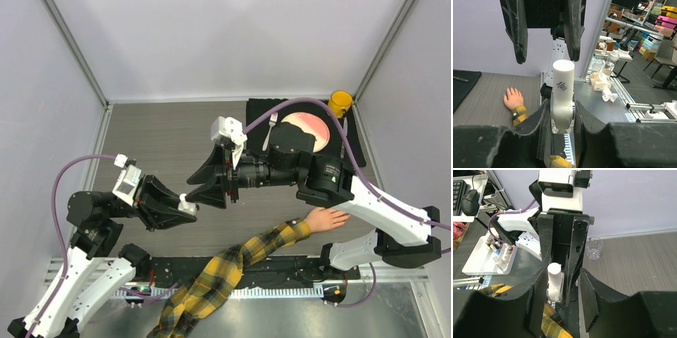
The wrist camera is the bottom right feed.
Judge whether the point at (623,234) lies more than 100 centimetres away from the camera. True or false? false
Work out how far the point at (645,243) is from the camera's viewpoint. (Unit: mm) The point at (645,243) sits about 688 millimetres away.
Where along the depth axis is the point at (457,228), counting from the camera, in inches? The point at (457,228) sits about 90.8 inches away.
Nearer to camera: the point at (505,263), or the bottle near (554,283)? The bottle near (554,283) is in front.
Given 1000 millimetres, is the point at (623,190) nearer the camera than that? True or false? true
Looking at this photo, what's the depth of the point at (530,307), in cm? Maybe 7.5 centimetres.
